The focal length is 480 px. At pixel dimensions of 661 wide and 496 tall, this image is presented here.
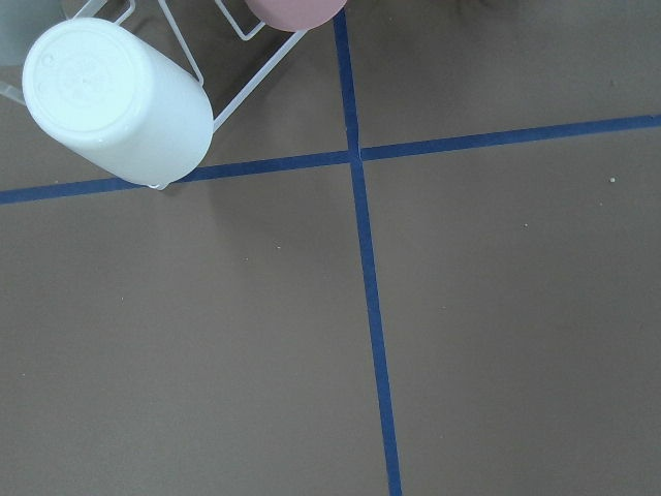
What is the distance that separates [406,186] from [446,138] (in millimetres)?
48

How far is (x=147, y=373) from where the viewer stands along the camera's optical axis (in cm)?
37.4

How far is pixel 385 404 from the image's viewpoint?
37.8 cm

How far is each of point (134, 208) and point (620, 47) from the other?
1.300ft

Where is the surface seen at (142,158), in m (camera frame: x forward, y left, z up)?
(0.241, 0.095, 0.046)

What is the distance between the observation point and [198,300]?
1.222ft

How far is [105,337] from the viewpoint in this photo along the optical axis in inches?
14.65

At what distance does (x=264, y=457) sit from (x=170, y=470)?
0.07 metres

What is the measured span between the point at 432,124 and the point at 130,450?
0.35m

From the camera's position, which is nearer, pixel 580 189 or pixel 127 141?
pixel 127 141

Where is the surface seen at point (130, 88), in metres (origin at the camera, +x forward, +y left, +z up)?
(0.209, 0.087, 0.071)

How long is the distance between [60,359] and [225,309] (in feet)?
0.44

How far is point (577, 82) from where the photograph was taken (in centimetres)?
37.2

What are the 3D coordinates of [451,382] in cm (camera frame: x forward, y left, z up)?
(37.8, -9.5, -10.4)

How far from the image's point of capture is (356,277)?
374 mm

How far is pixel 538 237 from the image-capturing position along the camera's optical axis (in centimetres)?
37.5

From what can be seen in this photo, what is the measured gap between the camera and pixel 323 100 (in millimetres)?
370

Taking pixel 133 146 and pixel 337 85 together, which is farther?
pixel 337 85

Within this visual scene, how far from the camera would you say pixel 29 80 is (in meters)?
0.21

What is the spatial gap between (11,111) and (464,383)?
40.8 cm
